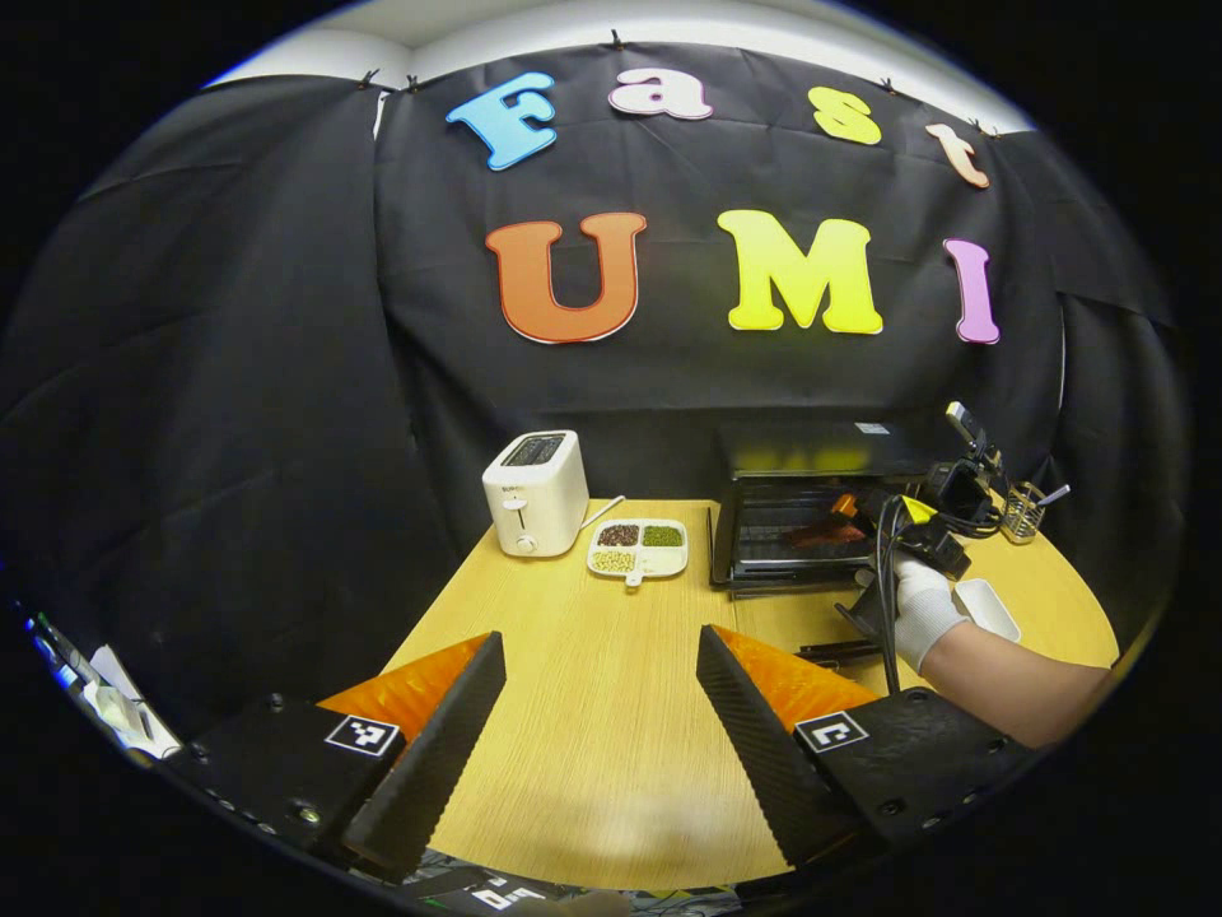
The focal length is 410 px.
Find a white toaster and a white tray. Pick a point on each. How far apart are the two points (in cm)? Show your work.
White toaster: pixel (537, 498), depth ≈ 56.7 cm
White tray: pixel (656, 562), depth ≈ 57.2 cm
Gap across the image ≈ 20.0 cm
Depth gap = 57.2 - 56.7 = 0.5 cm
Distance = √(gap across the image² + depth gap²) = √(20.0² + 0.5²) = 20.0 cm
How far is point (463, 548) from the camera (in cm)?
95.7
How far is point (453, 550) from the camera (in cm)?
95.1
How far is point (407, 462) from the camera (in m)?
0.803
